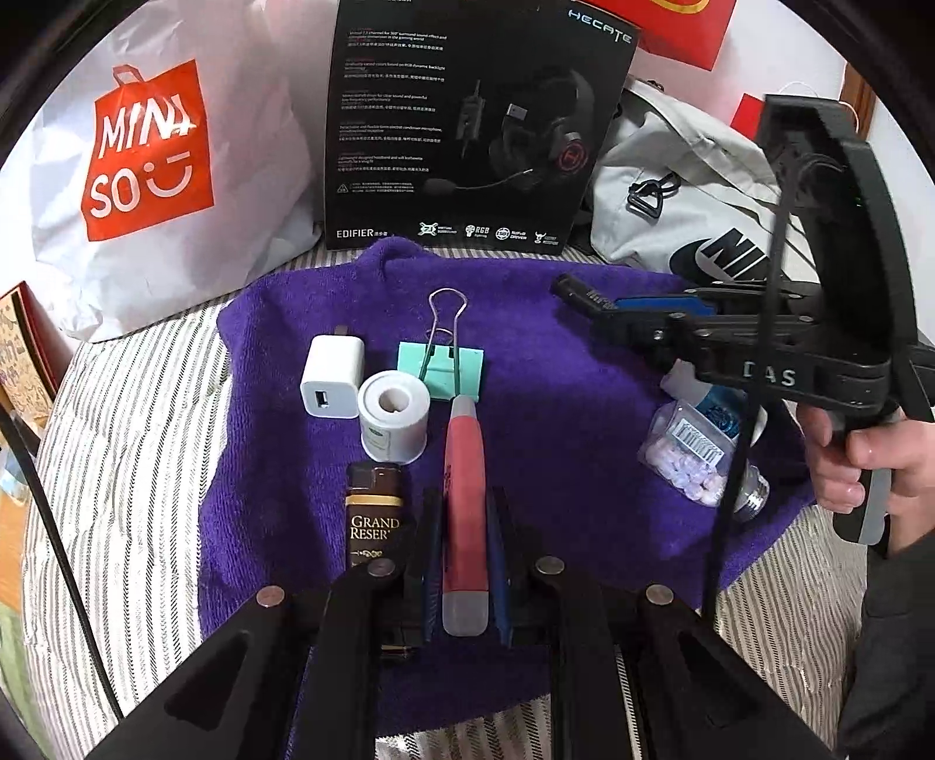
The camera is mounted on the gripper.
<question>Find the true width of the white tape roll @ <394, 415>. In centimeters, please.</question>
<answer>2.7 centimeters.</answer>
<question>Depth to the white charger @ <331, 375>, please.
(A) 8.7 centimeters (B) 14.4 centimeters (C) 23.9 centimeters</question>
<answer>B</answer>
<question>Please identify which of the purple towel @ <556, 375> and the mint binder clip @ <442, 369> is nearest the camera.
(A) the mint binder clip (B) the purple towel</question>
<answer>A</answer>
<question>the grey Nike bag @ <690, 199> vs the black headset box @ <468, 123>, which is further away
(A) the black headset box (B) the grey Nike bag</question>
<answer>B</answer>
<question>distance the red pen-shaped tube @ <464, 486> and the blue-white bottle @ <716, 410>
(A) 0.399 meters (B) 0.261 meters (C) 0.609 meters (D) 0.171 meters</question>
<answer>D</answer>
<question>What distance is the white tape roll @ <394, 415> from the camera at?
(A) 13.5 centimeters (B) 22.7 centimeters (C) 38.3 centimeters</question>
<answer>A</answer>
